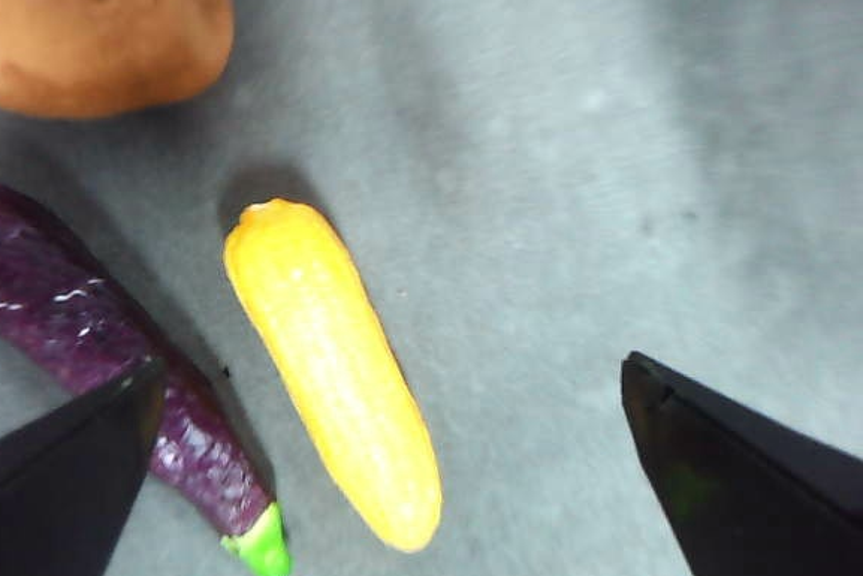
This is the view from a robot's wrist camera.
You point straight at the potato near (71, 15) after moving 0.097 metres left and 0.063 metres up.
Along the tool axis, the potato near (71, 15) sits beyond the tool tip by 0.100 metres.
Projected onto the approach axis, the distance from the fingertips to the vegetable near (292, 276) comes to 0.094 metres.
To grasp the vegetable near (292, 276), the jaws have to slide left.
